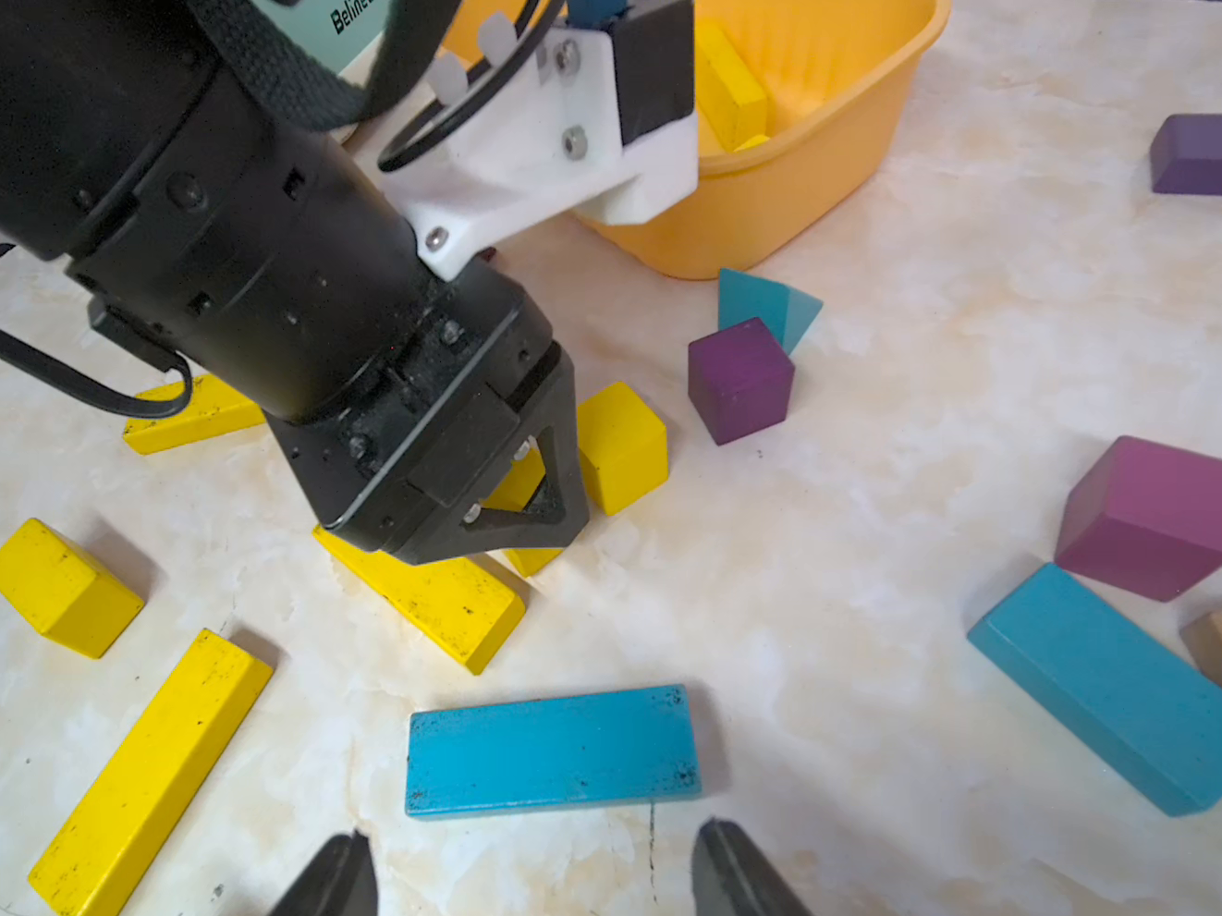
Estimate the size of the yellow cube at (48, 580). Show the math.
Physical span ≈ 6.2 cm
Opposite edges: (5, 543), (116, 638)
Apparent span = √((116 − 5)² + (638 − 543)²) = 146 px
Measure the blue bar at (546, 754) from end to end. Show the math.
Physical span ≈ 8.9 cm
Opposite edges: (408, 770), (693, 739)
Apparent span = √((693 − 408)² + (770 − 739)²) = 287 px
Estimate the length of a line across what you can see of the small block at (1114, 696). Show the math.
Physical span ≈ 3.2 cm
Opposite edges: (1079, 738), (1158, 644)
Apparent span = √((1158 − 1079)² + (738 − 644)²) = 123 px
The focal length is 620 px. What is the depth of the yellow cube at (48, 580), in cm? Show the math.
Depth = focal length × physical span ÷ apparent span = 620 × 6.2 ÷ 146 = 26.3 cm
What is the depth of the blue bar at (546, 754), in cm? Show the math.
Depth = focal length × physical span ÷ apparent span = 620 × 8.9 ÷ 287 = 19.2 cm
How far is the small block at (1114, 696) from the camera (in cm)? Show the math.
Depth = focal length × physical span ÷ apparent span = 620 × 3.2 ÷ 123 = 16.1 cm
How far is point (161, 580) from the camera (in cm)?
27.9
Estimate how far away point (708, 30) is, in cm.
34.8
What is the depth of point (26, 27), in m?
0.09
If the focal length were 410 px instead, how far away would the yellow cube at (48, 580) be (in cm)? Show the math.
Depth = focal length × physical span ÷ apparent span = 410 × 6.2 ÷ 146 = 17.4 cm
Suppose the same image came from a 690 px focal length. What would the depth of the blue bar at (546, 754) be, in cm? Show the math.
Depth = focal length × physical span ÷ apparent span = 690 × 8.9 ÷ 287 = 21.4 cm
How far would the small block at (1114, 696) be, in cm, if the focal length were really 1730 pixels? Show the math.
Depth = focal length × physical span ÷ apparent span = 1730 × 3.2 ÷ 123 = 45.0 cm
